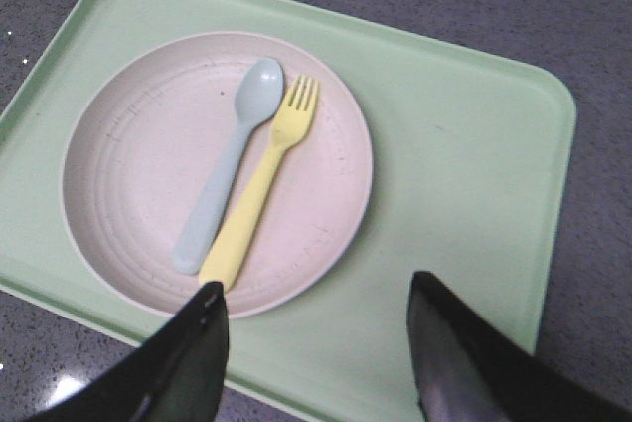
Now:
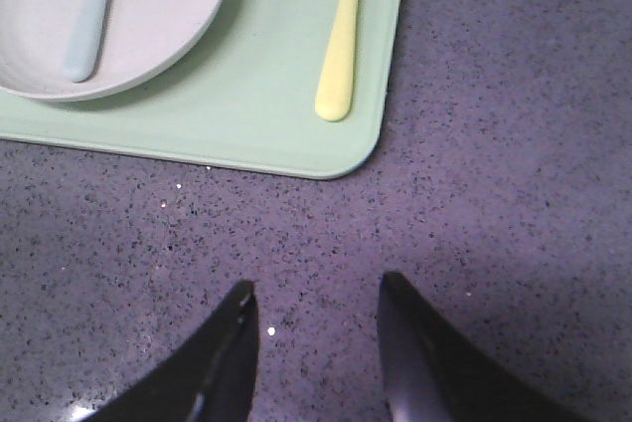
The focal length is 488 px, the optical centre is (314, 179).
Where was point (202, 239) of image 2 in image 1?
out of view
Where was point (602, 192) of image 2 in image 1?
out of view
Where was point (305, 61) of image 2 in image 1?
hidden
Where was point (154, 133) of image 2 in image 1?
[261, 354]
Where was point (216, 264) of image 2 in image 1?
out of view
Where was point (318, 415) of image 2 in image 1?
out of view
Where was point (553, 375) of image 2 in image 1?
out of view
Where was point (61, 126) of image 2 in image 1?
hidden
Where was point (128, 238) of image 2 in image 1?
out of view
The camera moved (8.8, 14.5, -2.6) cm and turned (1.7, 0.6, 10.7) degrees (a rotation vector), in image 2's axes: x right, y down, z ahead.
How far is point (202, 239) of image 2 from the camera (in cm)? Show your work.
In image 1: out of view, so can't triangulate
Estimated depth: about 28.5 cm
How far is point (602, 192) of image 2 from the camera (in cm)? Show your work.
In image 1: out of view, so can't triangulate
Estimated depth: about 27.5 cm
